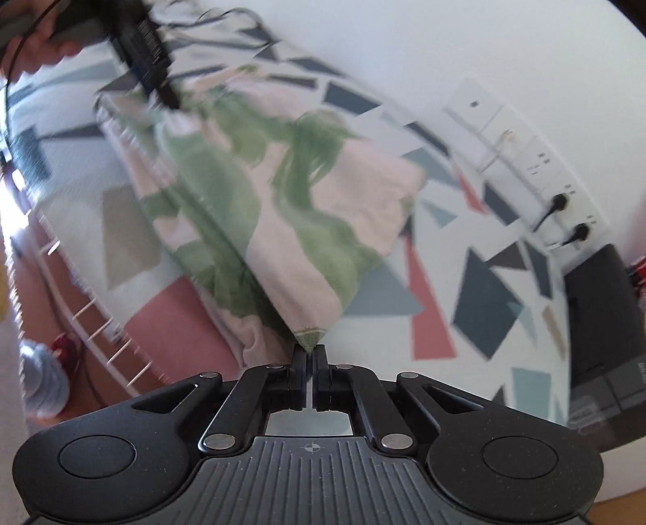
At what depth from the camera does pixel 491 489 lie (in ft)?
0.122

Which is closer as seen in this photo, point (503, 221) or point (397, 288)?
point (397, 288)

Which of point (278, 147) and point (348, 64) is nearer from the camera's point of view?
point (278, 147)

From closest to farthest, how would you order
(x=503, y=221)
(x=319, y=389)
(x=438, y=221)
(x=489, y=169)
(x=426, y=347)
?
1. (x=319, y=389)
2. (x=426, y=347)
3. (x=438, y=221)
4. (x=503, y=221)
5. (x=489, y=169)

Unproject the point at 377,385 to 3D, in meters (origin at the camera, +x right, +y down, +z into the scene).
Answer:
(0.020, 0.030, 0.083)

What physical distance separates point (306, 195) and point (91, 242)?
0.156 meters

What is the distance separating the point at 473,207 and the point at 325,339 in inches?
13.98

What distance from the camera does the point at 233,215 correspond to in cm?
17.3

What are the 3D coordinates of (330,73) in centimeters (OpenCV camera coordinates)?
(4.4, -41.7, 50.1)

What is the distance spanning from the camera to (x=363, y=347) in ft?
0.684

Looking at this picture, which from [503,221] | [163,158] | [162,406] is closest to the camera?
[162,406]

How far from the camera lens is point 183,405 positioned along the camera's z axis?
2.68 inches

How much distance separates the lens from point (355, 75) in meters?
0.531

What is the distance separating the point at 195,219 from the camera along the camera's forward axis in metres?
0.179

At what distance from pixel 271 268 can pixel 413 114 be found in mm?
555

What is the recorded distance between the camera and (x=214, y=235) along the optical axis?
17.5 cm

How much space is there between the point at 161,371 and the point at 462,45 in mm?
657

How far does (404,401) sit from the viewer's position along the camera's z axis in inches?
3.19

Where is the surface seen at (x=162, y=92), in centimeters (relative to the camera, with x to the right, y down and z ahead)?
(-13.3, -17.2, 21.2)

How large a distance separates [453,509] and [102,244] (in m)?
0.220

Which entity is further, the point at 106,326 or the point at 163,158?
the point at 163,158

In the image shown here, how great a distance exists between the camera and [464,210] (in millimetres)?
389

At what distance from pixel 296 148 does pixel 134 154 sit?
0.462ft
